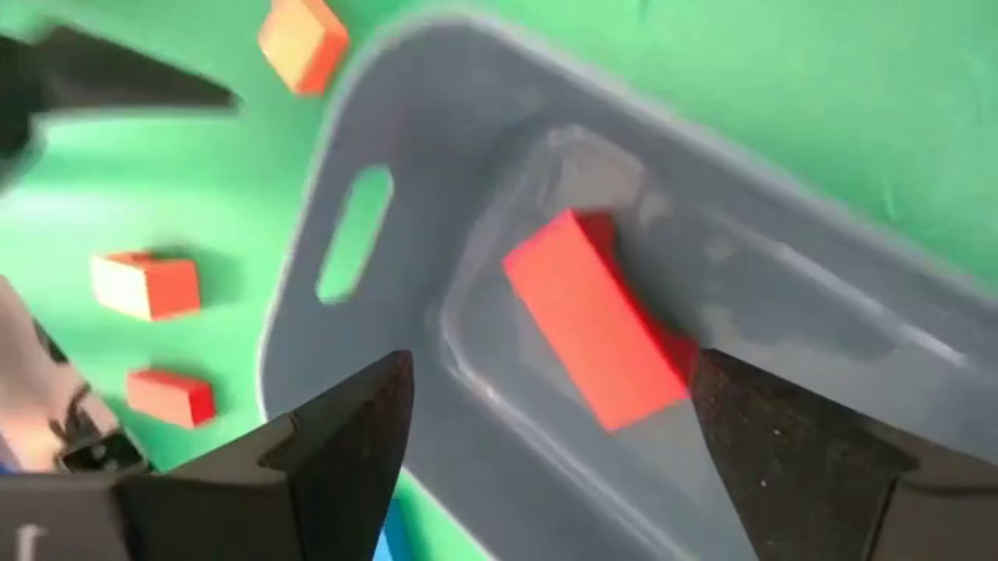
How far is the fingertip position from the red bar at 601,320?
Looks like 1.6 in.
